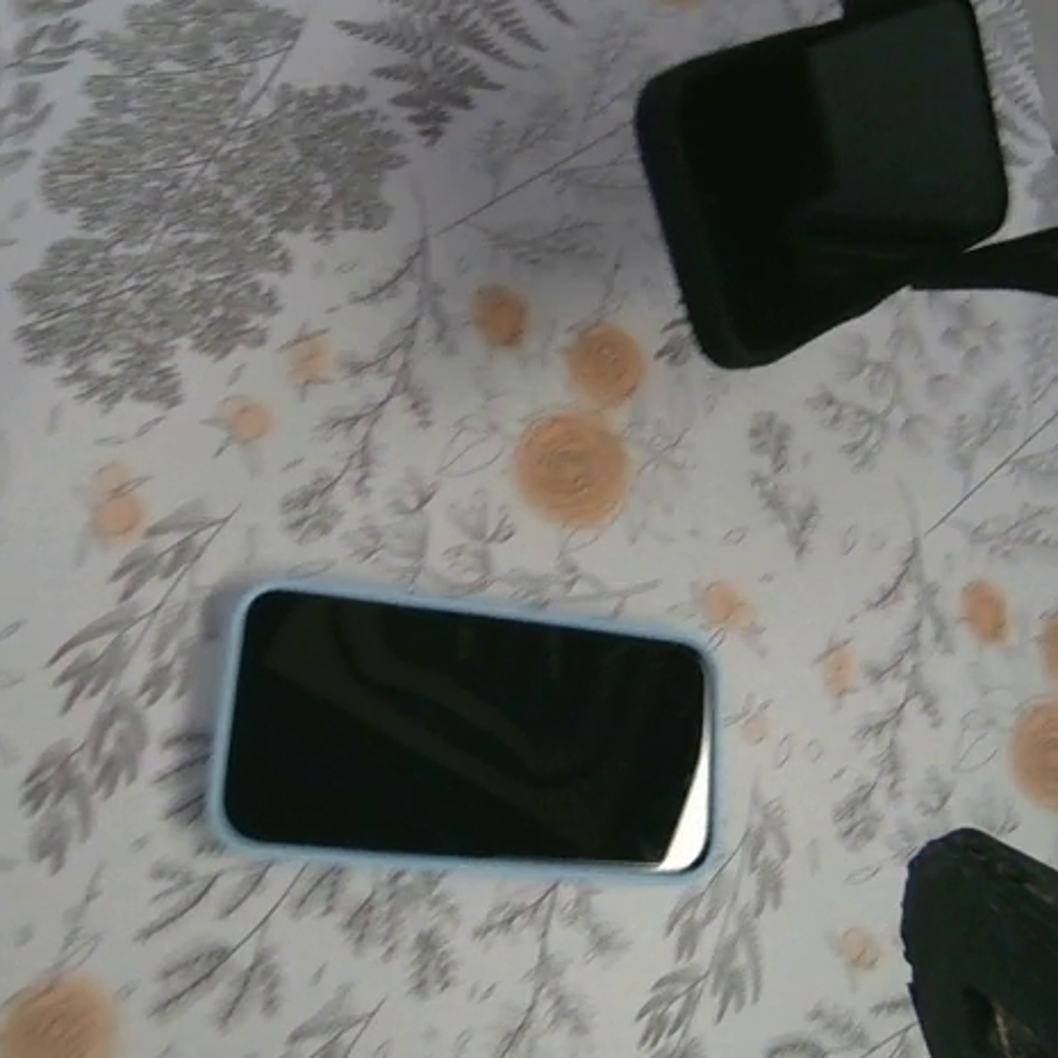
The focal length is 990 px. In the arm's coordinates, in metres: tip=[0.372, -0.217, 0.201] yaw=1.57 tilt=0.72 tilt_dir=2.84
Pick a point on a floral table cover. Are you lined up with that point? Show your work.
Floral table cover: pixel (21, 310)
Spot straight below the gripper: (273, 822)
Offset right in the image ≈ -0.076 m
Offset up in the image ≈ 0.145 m
Image right, in the arm's axes = (cos(yaw), sin(yaw)) = (cos(1.57), sin(1.57)) = (0.001, 1.000)
Image up, in the arm's axes = (-sin(yaw), cos(yaw)) = (-1.000, 0.001)
Move = offset right · image right + offset up · image up = -0.076 · (0.001, 1.000) + 0.145 · (-1.000, 0.001) = (-0.145, -0.076) m
Goal = tip + move = (0.372, -0.217) + (-0.145, -0.076) = (0.227, -0.293) m
Distance to move = √((-0.145)² + (-0.076)²) = 0.164 m
Lined up (within 0.02 m)? 0.164 ≥ 0.02, so no
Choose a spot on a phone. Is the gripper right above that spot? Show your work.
Phone: pixel (458, 731)
Spot straight below the gripper: (273, 822)
Offset right in the image ≈ 0.052 m
Offset up in the image ≈ 0.024 m
Image right, in the arm's axes = (cos(yaw), sin(yaw)) = (cos(1.57), sin(1.57)) = (0.001, 1.000)
Image up, in the arm's axes = (-sin(yaw), cos(yaw)) = (-1.000, 0.001)
Move = offset right · image right + offset up · image up = 0.052 · (0.001, 1.000) + 0.024 · (-1.000, 0.001) = (-0.024, 0.052) m
Goal = tip + move = (0.372, -0.217) + (-0.024, 0.052) = (0.348, -0.165) m
Distance to move = √((-0.024)² + 0.052²) = 0.057 m
Lined up (within 0.02 m)? 0.057 ≥ 0.02, so no
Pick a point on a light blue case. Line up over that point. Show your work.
Light blue case: pixel (383, 861)
Spot straight below the gripper: (273, 822)
Offset right in the image ≈ 0.030 m
Offset up in the image ≈ -0.011 m
Image right, in the arm's axes = (cos(yaw), sin(yaw)) = (cos(1.57), sin(1.57)) = (0.001, 1.000)
Image up, in the arm's axes = (-sin(yaw), cos(yaw)) = (-1.000, 0.001)
Move = offset right · image right + offset up · image up = 0.030 · (0.001, 1.000) + (-0.011) · (-1.000, 0.001) = (0.011, 0.030) m
Goal = tip + move = (0.372, -0.217) + (0.011, 0.030) = (0.383, -0.187) m
Distance to move = √(0.011² + 0.030²) = 0.032 m
Already lined up (within 0.02 m)? 0.032 ≥ 0.02, so no
